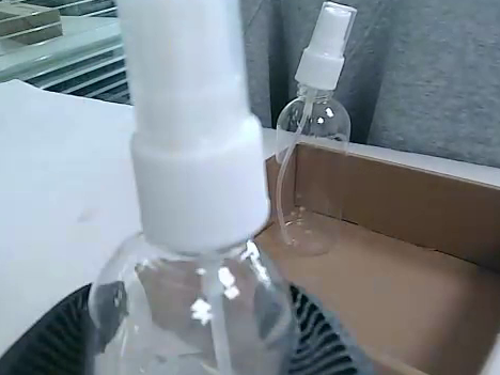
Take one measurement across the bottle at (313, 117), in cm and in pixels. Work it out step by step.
Actual span: about 15.4 cm
Endpoints: (307, 254), (318, 16)
Span in the image = sqrt((318 - 307)^2 + (254 - 16)^2) = 238 px
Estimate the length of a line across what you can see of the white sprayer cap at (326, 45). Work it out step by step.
Actual span: about 1.8 cm
Endpoints: (311, 40), (343, 51)
Span in the image = sqrt((343 - 311)^2 + (51 - 40)^2) = 34 px
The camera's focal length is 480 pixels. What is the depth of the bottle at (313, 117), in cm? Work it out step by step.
Depth = focal length * actual span / span in the image = 480 * 15.4 / 238 = 31.1 cm
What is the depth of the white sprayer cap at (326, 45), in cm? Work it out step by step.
Depth = focal length * actual span / span in the image = 480 * 1.8 / 34 = 25.4 cm
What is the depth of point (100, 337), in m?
0.106
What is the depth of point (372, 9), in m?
0.445
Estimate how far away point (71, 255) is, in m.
0.358
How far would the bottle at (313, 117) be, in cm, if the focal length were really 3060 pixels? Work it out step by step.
Depth = focal length * actual span / span in the image = 3060 * 15.4 / 238 = 198.0 cm
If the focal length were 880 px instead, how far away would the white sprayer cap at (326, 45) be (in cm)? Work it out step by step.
Depth = focal length * actual span / span in the image = 880 * 1.8 / 34 = 46.6 cm
